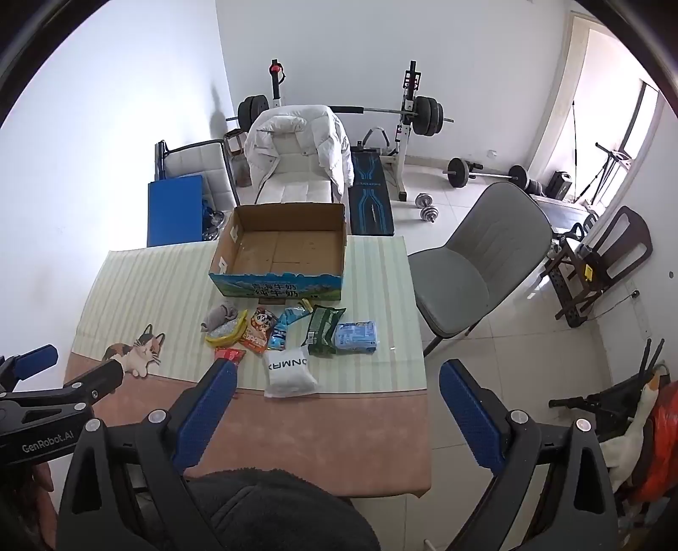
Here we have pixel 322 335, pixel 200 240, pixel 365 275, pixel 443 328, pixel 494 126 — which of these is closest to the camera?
pixel 322 335

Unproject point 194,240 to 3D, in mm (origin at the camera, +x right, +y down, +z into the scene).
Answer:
(-729, -240, 1153)

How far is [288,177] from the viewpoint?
1.501 m

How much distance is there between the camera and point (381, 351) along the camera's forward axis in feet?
2.007

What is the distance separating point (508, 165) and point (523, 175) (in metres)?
0.238

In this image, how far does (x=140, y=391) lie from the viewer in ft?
1.719

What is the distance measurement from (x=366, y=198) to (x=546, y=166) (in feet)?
6.972

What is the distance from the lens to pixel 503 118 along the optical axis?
1.678 metres

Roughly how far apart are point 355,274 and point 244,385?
42.2 centimetres

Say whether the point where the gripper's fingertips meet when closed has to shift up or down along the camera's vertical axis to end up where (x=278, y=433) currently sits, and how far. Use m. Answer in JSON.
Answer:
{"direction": "down", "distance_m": 0.287}

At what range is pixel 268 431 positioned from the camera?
0.503 meters

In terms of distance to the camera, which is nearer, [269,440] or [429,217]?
[269,440]

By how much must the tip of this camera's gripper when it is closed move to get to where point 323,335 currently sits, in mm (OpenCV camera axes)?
(-38, 76, 481)

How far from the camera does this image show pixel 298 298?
68.3 cm

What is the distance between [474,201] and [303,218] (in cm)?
193.2

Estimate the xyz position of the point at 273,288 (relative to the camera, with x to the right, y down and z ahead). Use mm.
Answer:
(-166, 2, 647)

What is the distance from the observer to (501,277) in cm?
95.2

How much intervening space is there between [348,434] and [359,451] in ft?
0.154

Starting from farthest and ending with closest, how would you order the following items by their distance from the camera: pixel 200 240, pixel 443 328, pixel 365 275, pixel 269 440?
1. pixel 200 240
2. pixel 443 328
3. pixel 365 275
4. pixel 269 440

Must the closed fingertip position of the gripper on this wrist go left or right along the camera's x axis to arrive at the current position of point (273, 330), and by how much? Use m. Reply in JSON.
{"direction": "left", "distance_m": 0.164}

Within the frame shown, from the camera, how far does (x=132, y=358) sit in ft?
1.881

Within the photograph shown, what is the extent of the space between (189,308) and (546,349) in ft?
6.459

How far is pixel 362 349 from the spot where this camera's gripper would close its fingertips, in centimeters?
48.4

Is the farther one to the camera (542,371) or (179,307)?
(542,371)

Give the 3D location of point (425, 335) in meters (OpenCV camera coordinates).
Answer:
(0.473, 0.264, 1.354)

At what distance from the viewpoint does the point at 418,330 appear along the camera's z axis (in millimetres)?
642
